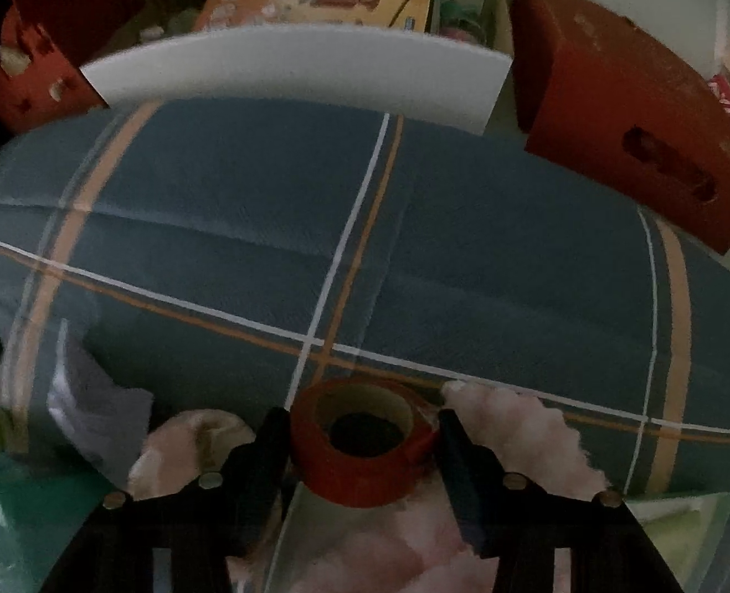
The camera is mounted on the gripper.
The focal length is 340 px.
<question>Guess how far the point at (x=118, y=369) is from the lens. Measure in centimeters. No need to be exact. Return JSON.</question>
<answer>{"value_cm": 15}</answer>
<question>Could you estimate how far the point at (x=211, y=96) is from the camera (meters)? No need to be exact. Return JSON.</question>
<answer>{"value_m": 0.24}</answer>
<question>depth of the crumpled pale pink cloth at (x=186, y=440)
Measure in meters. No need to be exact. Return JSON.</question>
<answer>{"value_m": 0.11}</answer>
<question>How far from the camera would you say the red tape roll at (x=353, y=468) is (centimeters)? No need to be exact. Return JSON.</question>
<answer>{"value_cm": 9}</answer>
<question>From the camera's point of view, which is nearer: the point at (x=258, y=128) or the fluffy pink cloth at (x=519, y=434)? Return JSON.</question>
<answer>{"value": "fluffy pink cloth at (x=519, y=434)"}</answer>
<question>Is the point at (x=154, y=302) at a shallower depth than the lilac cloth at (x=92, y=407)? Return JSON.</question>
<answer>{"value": false}</answer>
